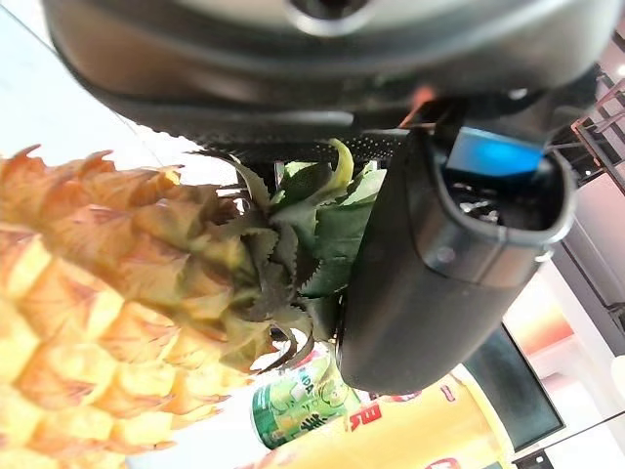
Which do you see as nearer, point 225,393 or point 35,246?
point 35,246

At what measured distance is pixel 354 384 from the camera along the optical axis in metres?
0.091

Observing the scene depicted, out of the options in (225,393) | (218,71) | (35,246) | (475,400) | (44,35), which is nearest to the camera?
(218,71)

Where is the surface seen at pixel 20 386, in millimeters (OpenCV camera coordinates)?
(-71, 32, 69)

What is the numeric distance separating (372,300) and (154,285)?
0.056 meters

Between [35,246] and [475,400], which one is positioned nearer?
[35,246]

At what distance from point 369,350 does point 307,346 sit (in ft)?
0.092

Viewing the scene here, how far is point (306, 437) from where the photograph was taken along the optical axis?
0.235m

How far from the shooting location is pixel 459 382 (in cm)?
21.5

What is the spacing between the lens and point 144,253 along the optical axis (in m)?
0.078

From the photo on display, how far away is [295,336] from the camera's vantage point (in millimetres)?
98

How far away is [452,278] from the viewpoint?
0.178 feet

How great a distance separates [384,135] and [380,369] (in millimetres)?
60

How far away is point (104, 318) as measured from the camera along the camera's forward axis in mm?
75

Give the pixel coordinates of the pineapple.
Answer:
(108, 312)

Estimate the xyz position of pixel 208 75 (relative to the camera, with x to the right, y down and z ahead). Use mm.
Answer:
(-19, -28, 49)

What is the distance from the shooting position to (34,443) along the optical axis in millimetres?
72

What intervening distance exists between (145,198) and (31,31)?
322 millimetres
